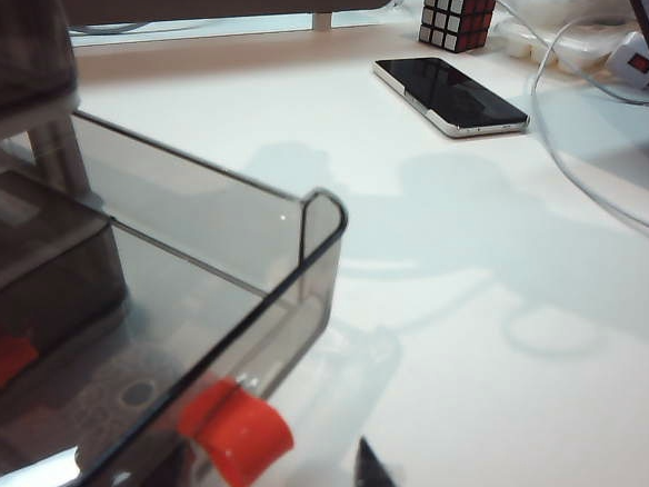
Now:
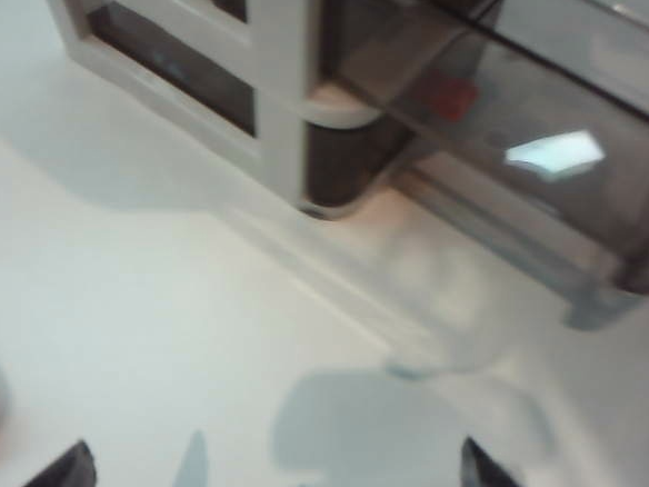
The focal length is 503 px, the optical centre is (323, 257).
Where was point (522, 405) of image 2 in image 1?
out of view
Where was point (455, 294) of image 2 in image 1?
out of view
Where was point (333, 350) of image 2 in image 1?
out of view
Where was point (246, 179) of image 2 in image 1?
out of view
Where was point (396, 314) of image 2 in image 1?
out of view
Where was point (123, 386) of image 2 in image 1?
out of view
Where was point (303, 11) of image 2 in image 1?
out of view
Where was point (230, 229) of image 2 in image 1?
out of view
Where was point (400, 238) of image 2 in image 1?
out of view
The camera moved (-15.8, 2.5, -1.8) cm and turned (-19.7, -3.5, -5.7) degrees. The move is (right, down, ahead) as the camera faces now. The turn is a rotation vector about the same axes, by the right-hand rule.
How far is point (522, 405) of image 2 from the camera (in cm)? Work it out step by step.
Same point in image 1: out of view, so can't triangulate
Estimated depth ≈ 16.7 cm
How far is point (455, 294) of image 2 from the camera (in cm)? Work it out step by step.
Same point in image 1: out of view, so can't triangulate
Estimated depth ≈ 18.7 cm
